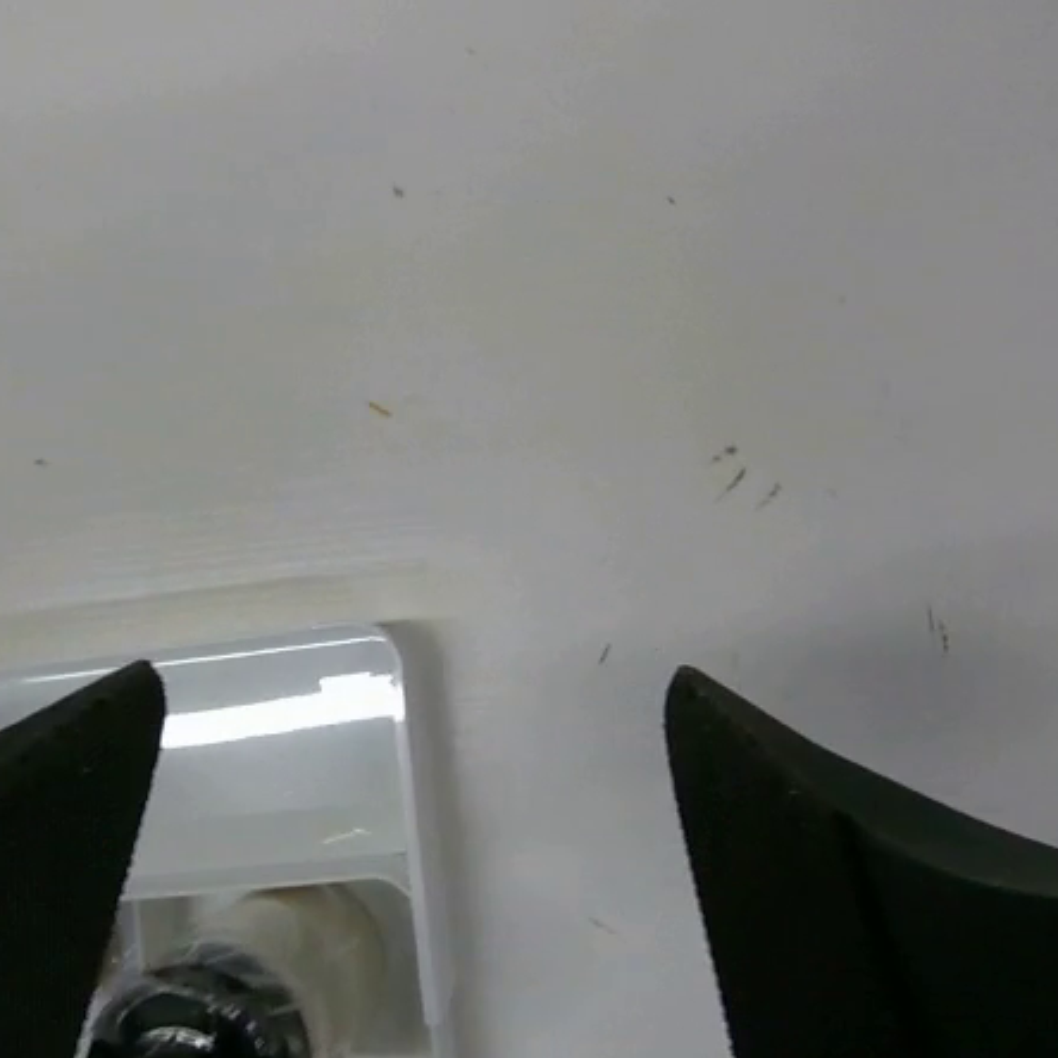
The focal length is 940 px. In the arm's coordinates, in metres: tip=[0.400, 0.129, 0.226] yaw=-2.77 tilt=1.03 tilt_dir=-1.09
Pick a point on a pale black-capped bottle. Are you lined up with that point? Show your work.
Pale black-capped bottle: pixel (218, 1047)
Going straight down, the gripper lands at: (535, 698)
Gap right in the picture ≈ -0.071 m
Gap up in the picture ≈ -0.091 m
Picture right, in the arm's axes = (cos(yaw), sin(yaw)) = (cos(-2.77), sin(-2.77)) = (-0.932, -0.363)
Picture up, in the arm's axes = (-sin(yaw), cos(yaw)) = (0.363, -0.932)
Move = gap right × picture right + gap up × picture up = -0.071 × (-0.932, -0.363) + (-0.091) × (0.363, -0.932) = (0.033, 0.111) m
Target = tip + move = (0.400, 0.129) + (0.033, 0.111) = (0.433, 0.240) m
Distance to move = √(0.033² + 0.111²) = 0.116 m
Lined up (within 0.02 m)? 0.116 ≥ 0.02, so no
